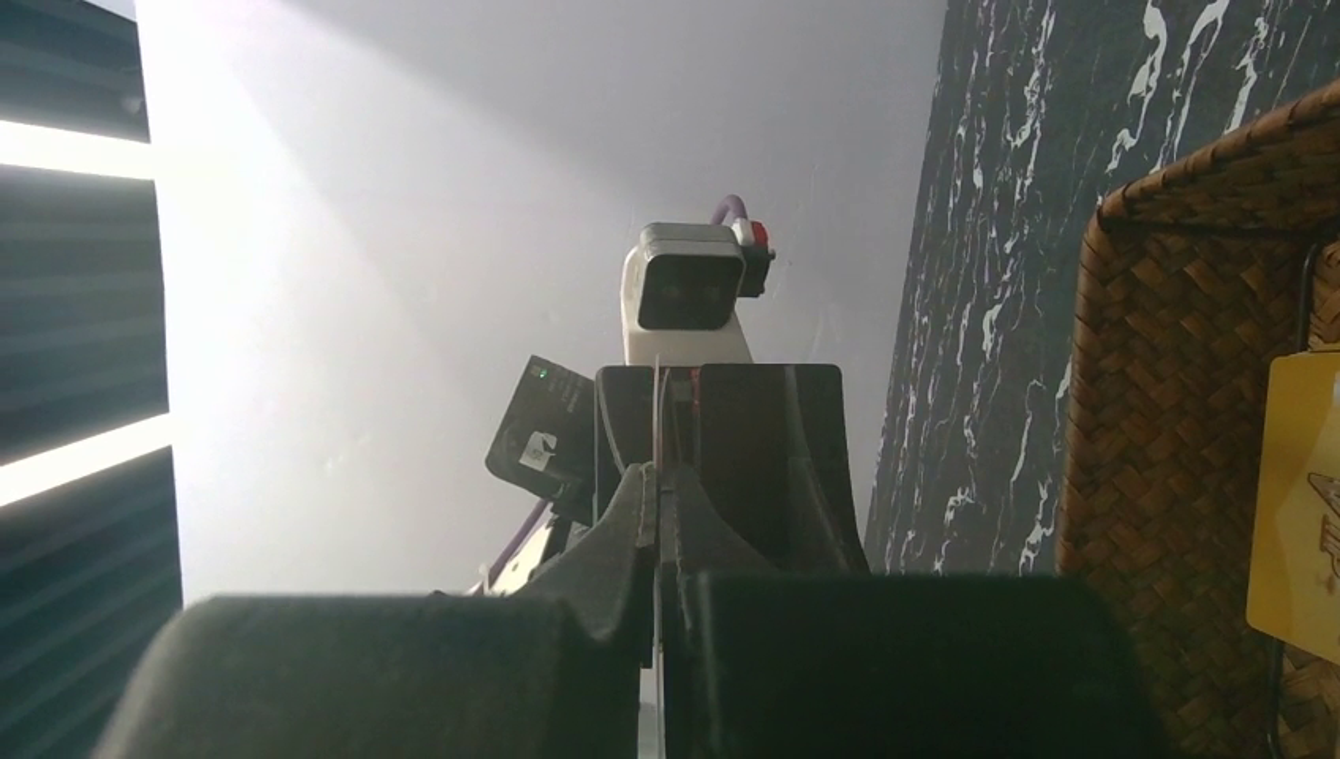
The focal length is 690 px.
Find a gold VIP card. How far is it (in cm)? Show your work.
Position in the image: (1296, 541)
Opposite edges: (1293, 356), (1293, 644)
Size in pixels = 644 - 356 = 288 px
True size: about 8.5 cm
Depth = focal length * true size / size in pixels = 690 * 8.5 / 288 = 20.4 cm
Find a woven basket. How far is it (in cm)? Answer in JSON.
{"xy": [1203, 236], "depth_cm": 23.0}
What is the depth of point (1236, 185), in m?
0.20
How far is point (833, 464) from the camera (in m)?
0.27
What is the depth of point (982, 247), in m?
0.54
